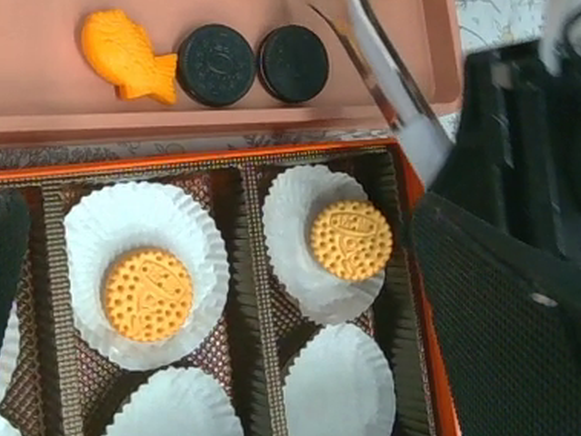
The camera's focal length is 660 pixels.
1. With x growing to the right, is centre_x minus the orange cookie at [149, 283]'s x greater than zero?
yes
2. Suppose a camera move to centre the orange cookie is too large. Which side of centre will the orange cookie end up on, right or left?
right
